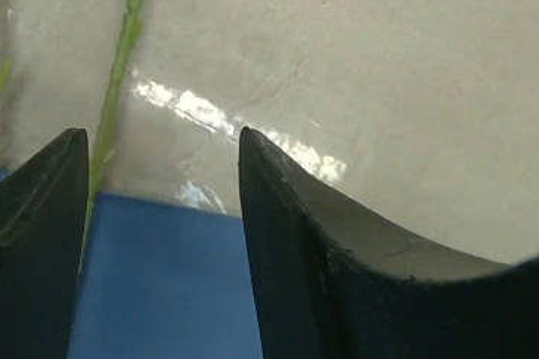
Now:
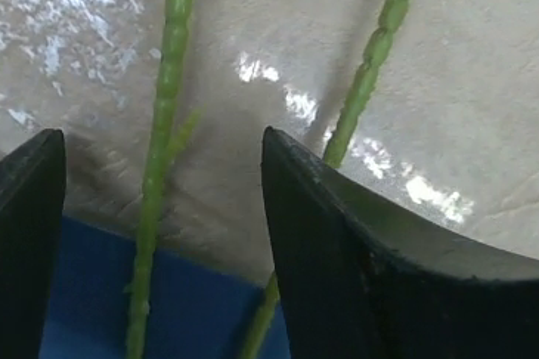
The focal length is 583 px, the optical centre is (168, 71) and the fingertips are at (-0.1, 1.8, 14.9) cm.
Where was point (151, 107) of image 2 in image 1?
out of view
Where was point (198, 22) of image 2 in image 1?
[7, 1]
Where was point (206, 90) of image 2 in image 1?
[20, 50]
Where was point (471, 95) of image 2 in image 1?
[216, 25]
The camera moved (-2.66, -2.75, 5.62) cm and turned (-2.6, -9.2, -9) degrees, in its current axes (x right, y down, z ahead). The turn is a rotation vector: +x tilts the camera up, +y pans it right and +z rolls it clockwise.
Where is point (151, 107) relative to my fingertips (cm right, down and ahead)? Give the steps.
In image 1: out of view, so can't triangulate
Depth ≈ 15.8 cm
Right of the camera = (x − centre x) × depth ÷ focal length = (151 − 168) × 15.8 ÷ 583 = -0.5 cm
Down from the camera = (y − centre y) × depth ÷ focal length = (107 − 71) × 15.8 ÷ 583 = 1.0 cm
Offset = (right, down, depth) − fingertips = (-0.5, 1.0, 15.8) − (-0.1, 1.8, 14.9) = (-0.4, -0.8, 0.9) cm
Between the fingers? maybe
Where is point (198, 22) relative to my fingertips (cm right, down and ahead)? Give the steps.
In image 1: (7, 1)
Lens distortion: small
With the camera's turn undone = (7, 1) rotated by (2.6, 9.2, 9) degrees = (118, -40)
Disparity in x = 118 − 198 = -80 px
Pixels from centre = 118 − 168 = -50 px
Depth = (focal length × move right − pixels from centre × move ahead) ÷ disparity = (583 × (-2.66) − (-50) × 5.62) ÷ (-80) = (-1550.78 − (-281)) ÷ (-80) = -1269.78 ÷ (-80) = 15.9 cm
Right of the camera = (x − centre x) × depth ÷ focal length = (198 − 168) × 15.9 ÷ 583 = 0.8 cm
Down from the camera = (y − centre y) × depth ÷ focal length = (22 − 71) × 15.9 ÷ 583 = -1.3 cm
Offset = (right, down, depth) − fingertips = (0.8, -1.3, 15.9) − (-0.1, 1.8, 14.9) = (0.9, -3.1, 1.0) cm
Between the fingers? no
